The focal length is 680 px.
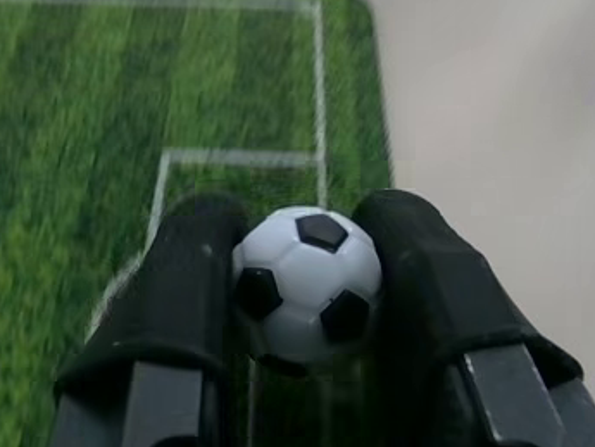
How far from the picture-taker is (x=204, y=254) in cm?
7.8

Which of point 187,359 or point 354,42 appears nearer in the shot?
point 187,359

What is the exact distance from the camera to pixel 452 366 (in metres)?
0.065

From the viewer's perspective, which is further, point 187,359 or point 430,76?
point 430,76

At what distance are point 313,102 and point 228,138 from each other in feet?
0.066

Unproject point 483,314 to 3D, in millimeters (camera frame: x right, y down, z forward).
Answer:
(18, 9, 68)

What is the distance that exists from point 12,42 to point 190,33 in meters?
0.041

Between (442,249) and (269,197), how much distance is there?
5.1cm

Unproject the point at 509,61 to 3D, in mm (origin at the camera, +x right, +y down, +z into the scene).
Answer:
(47, -36, 151)

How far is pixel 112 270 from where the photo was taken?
11.4 cm

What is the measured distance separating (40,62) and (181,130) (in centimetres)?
4.0

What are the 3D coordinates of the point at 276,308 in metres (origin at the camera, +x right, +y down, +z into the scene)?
(-0.003, 0.010, 0.081)

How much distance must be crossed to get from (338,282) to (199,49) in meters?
0.088

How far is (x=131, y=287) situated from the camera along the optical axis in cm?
7.4

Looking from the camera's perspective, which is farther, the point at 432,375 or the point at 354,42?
the point at 354,42

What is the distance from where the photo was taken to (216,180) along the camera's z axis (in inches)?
4.99

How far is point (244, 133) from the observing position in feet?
0.442

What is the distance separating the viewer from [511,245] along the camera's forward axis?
0.120m

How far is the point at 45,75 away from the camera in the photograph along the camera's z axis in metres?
0.145

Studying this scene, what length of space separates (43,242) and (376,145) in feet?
0.212

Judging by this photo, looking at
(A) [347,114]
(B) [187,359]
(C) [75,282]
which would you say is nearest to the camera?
(B) [187,359]

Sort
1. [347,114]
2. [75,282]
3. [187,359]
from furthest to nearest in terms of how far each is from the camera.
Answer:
[347,114] > [75,282] > [187,359]

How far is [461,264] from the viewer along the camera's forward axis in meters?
0.076
